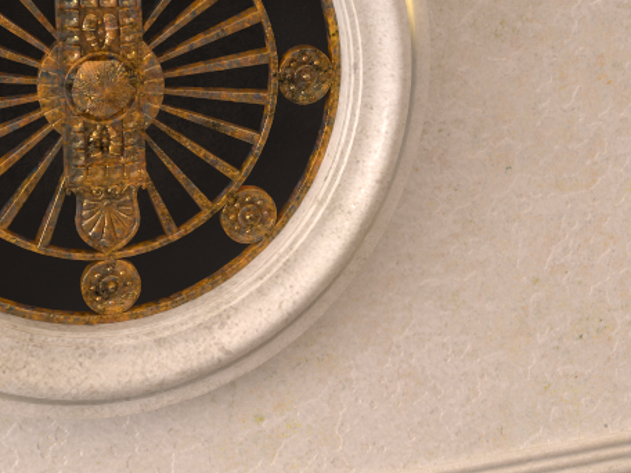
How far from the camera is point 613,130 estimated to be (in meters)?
2.57

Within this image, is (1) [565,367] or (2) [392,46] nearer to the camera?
(2) [392,46]

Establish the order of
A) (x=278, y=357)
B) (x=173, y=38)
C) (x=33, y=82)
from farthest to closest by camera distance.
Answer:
(x=173, y=38) → (x=278, y=357) → (x=33, y=82)

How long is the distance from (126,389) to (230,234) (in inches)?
13.5

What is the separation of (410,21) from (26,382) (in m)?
0.95

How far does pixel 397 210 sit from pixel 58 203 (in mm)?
664

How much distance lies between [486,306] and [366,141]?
50 cm

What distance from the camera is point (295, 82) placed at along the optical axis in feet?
7.54

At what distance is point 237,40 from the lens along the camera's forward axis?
264cm

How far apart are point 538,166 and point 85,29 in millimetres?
977

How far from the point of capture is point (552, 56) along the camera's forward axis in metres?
2.46

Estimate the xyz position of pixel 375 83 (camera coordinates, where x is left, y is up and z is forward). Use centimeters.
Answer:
(-11, 29, 229)

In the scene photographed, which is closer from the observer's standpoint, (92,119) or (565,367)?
(92,119)

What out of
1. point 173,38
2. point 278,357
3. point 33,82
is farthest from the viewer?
point 173,38

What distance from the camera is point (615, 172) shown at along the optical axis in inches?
103

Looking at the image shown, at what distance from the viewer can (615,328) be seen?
270 cm

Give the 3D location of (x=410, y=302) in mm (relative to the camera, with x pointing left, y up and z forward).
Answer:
(-197, -136, 2542)

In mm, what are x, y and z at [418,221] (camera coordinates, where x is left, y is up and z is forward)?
(-211, 30, 2499)

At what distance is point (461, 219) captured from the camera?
253 cm

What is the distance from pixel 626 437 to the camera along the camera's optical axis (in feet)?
8.99

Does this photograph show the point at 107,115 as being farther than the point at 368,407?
No

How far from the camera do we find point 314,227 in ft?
7.73

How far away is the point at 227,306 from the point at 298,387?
0.27 m
